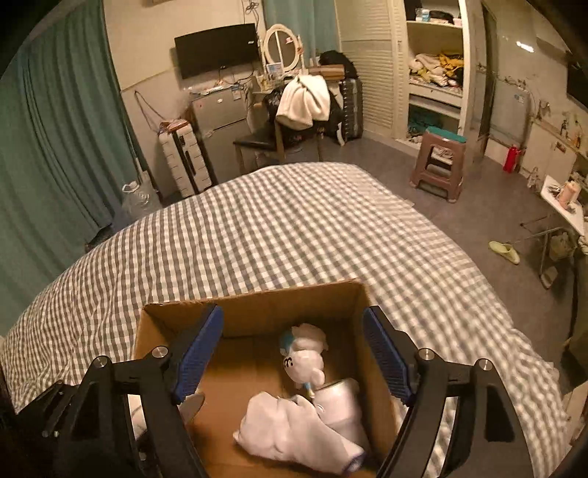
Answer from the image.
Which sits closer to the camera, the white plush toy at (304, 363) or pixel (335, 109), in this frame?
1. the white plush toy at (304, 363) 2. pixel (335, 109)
1. the white plush toy at (304, 363)
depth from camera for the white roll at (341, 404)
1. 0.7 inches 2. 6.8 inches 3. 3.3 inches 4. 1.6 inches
2. 6.8 inches
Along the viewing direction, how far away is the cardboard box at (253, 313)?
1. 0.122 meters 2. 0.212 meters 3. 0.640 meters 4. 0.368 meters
2. 0.212 meters
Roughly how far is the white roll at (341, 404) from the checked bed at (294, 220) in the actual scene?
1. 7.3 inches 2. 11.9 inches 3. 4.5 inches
2. 11.9 inches
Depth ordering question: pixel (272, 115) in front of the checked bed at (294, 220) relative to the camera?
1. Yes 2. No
2. No
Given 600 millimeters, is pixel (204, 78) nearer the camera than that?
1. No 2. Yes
1. No
